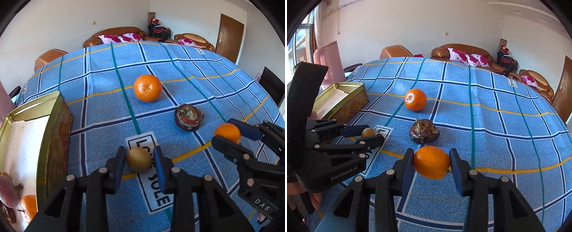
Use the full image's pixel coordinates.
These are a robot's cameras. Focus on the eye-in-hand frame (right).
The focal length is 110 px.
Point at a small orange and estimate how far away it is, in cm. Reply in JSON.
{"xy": [431, 161], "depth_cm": 9.9}
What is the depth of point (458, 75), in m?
0.292
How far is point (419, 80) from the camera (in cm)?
30.8
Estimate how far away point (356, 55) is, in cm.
159.9
